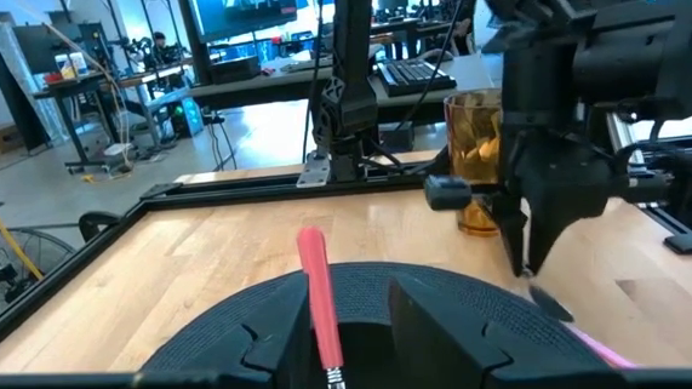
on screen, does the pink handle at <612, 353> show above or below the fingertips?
Below.
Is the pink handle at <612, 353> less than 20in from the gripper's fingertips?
Yes.
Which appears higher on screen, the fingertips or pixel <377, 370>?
The fingertips.
